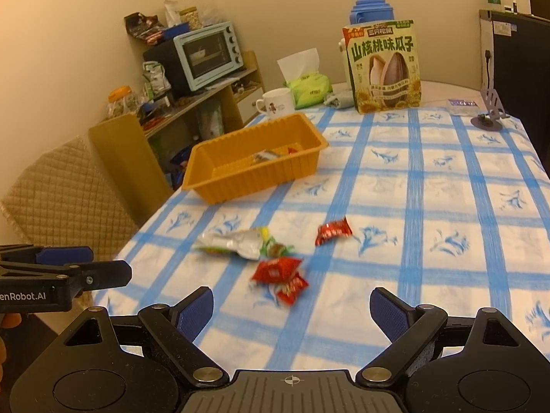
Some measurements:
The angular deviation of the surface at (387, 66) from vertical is 0°.
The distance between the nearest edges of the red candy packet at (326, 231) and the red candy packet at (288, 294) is 7 cm.
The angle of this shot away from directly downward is 54°.
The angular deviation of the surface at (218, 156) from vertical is 15°.
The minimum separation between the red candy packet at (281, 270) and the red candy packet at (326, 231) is 5 cm.
